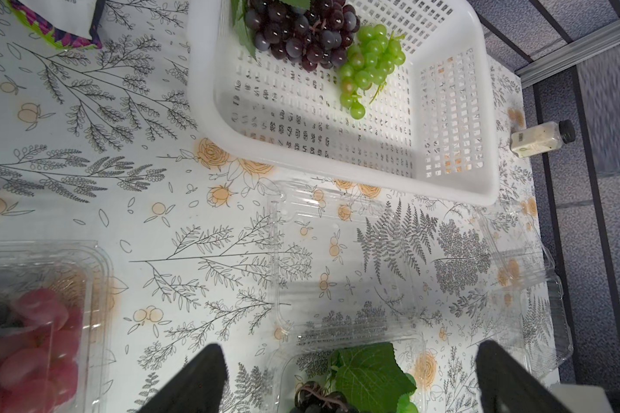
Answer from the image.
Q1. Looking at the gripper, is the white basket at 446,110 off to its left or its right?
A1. Right

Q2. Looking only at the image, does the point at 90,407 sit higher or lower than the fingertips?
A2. Lower

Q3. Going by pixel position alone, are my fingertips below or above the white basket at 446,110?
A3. Below

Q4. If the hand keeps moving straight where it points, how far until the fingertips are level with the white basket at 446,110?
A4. Roughly 35.7cm

